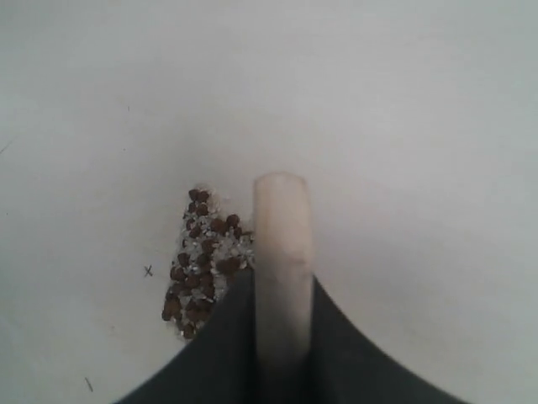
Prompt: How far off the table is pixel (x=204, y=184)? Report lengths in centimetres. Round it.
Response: 0 cm

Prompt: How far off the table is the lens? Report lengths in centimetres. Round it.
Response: 17 cm

